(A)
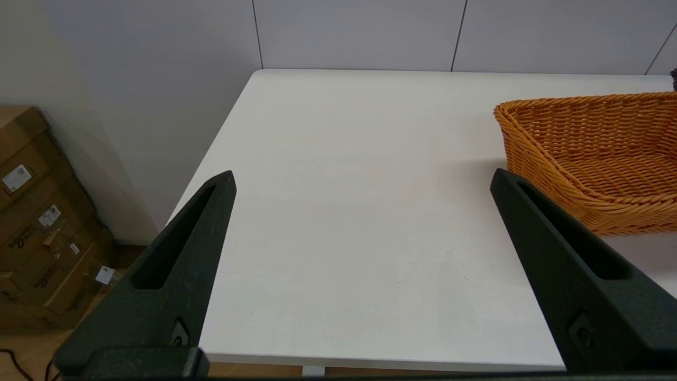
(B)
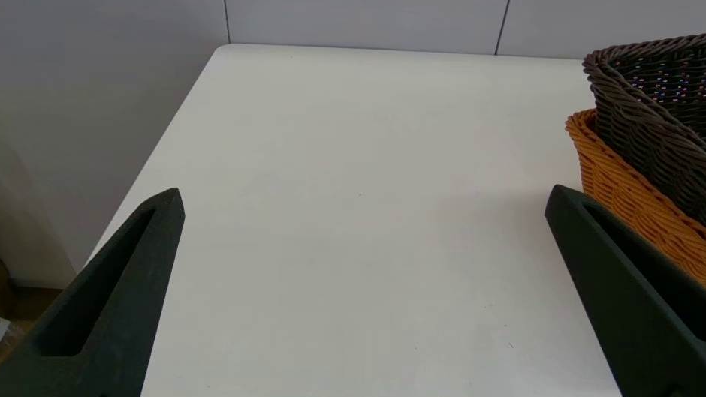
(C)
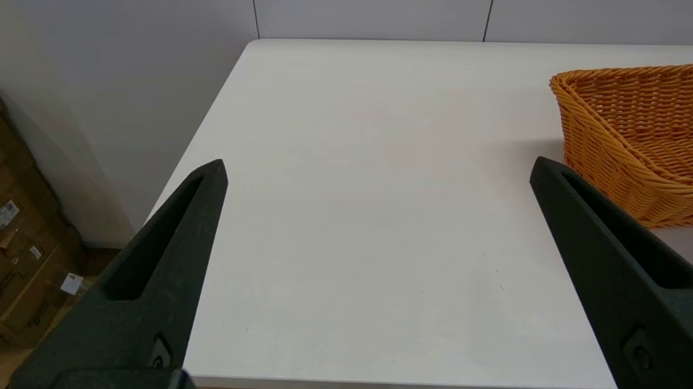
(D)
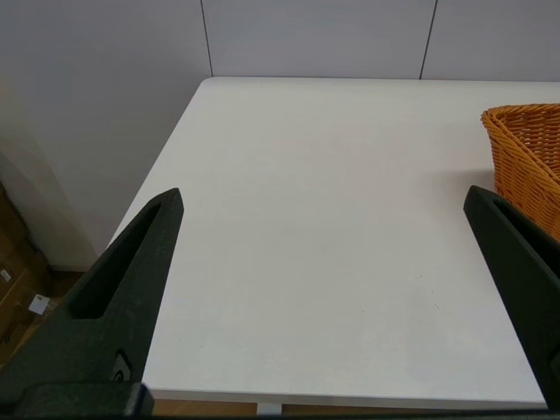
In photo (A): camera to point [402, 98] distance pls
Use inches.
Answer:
Approx. 25.1 inches
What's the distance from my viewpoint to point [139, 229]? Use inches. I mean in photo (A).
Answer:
Approx. 43.2 inches
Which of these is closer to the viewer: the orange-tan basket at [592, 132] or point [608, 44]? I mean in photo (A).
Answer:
The orange-tan basket at [592, 132]
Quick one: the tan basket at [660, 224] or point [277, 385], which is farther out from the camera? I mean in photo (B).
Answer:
The tan basket at [660, 224]
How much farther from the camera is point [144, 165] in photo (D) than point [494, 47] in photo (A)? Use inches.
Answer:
7.7 inches
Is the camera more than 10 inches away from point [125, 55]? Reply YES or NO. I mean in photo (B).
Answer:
YES
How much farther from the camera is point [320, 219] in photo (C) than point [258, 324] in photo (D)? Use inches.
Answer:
2.8 inches
